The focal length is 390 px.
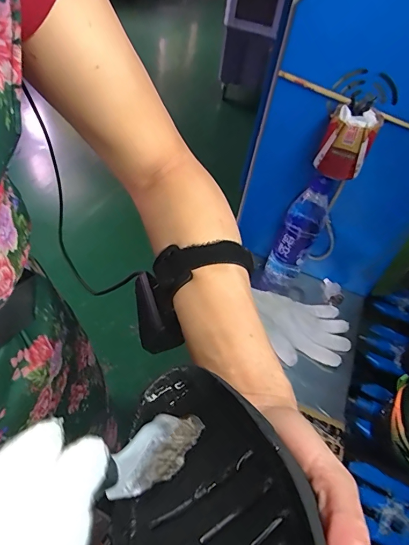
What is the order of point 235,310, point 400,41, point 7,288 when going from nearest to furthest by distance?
point 7,288 < point 235,310 < point 400,41

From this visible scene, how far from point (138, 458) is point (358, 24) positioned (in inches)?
33.13

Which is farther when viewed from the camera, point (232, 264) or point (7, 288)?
point (232, 264)

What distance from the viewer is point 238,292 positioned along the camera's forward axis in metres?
0.285

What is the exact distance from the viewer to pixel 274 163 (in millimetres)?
697

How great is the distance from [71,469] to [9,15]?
0.688 ft

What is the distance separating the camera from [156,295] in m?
0.336

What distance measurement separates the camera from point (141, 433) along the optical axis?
8.23 inches

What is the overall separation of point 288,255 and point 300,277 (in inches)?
4.94

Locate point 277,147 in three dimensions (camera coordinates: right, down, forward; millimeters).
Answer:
(123, -214, 681)

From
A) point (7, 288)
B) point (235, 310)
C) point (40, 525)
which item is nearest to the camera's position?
point (40, 525)

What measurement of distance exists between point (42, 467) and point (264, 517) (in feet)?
0.328

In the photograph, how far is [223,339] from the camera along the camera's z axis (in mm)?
267

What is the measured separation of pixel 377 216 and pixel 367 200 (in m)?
0.034

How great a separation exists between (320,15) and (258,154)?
35.7 cm

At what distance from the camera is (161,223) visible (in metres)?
0.317

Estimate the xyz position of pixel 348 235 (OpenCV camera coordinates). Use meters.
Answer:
(0.259, -0.069, 0.742)

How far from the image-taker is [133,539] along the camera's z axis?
0.197 meters

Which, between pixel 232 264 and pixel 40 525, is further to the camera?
pixel 232 264

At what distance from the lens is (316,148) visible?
0.635 metres

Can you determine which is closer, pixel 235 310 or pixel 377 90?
pixel 235 310

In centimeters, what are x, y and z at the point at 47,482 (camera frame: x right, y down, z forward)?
(-6.5, 8.6, 15.7)

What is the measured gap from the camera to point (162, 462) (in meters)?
0.217
